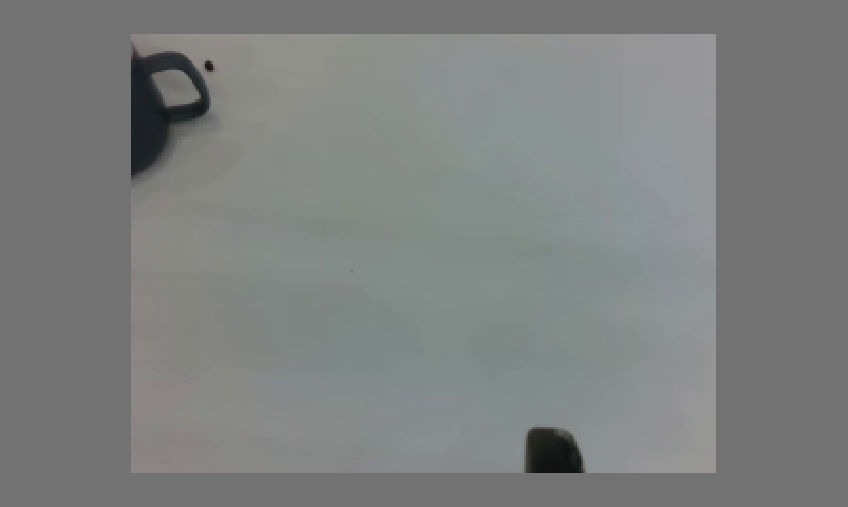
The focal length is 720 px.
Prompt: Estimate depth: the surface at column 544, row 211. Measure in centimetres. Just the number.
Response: 55.9

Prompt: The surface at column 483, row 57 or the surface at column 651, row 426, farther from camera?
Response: surface at column 483, row 57

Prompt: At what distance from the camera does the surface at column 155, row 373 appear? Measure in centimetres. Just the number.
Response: 48.3

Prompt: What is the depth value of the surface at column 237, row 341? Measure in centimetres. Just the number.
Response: 49.6

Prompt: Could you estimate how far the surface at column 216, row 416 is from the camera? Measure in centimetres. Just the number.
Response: 46.9

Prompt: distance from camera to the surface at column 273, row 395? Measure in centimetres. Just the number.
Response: 47.8

